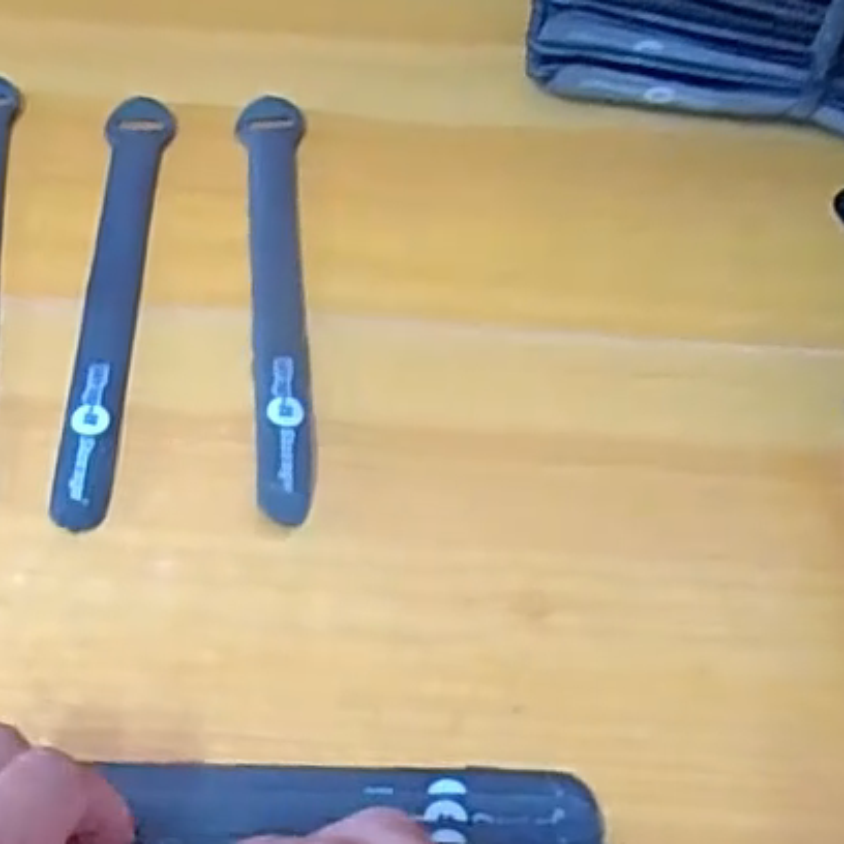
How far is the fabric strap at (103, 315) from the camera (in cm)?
44.4
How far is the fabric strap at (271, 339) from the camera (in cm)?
44.5
